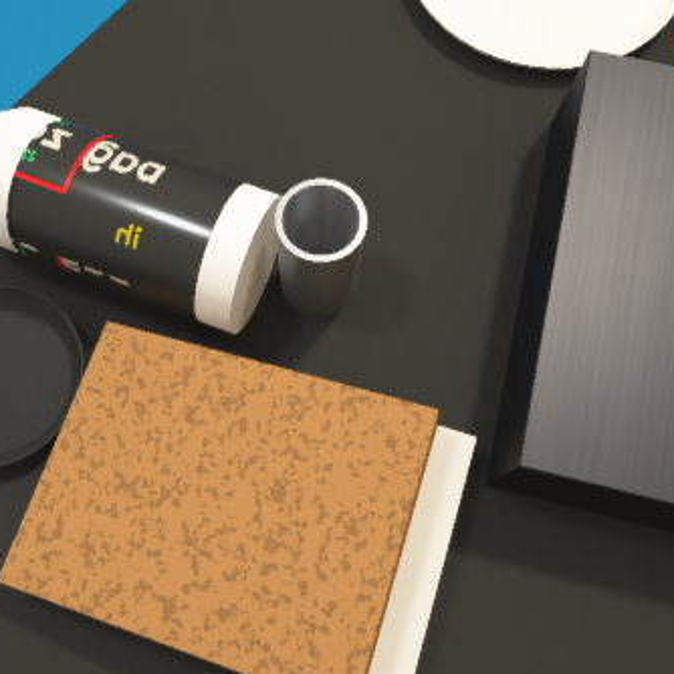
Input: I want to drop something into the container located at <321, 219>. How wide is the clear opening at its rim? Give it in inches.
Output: roughly 1.2 in
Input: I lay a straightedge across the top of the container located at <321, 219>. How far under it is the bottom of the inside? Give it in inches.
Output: roughly 2.2 in
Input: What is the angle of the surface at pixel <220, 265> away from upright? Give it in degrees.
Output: roughly 60 degrees
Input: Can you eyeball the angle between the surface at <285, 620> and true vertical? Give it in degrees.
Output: roughly 81 degrees
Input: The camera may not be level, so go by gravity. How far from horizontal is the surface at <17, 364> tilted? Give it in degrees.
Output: roughly 0 degrees
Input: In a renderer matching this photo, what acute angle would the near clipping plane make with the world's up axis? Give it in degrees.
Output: roughly 71 degrees
